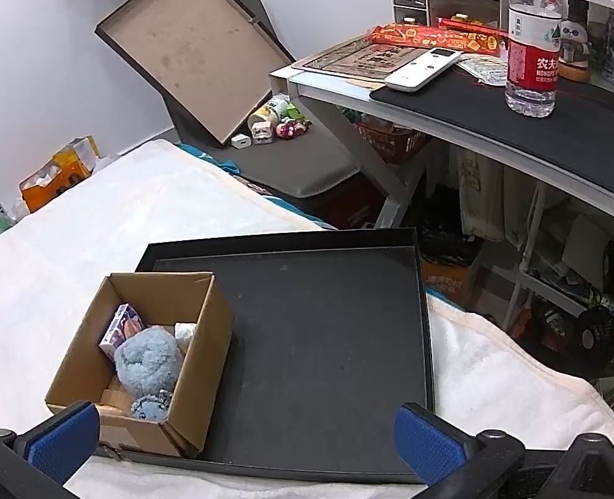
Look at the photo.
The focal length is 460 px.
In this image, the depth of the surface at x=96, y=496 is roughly 40.7 cm.
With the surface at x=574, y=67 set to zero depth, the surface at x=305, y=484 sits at -14.0 cm.
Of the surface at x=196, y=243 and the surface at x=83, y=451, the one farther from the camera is the surface at x=196, y=243.
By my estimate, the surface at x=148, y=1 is 92.6 cm from the camera.
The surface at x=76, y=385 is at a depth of 45.4 cm.
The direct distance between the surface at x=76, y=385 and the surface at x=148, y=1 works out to 88.7 cm.
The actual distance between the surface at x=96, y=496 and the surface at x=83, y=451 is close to 40.6 cm.
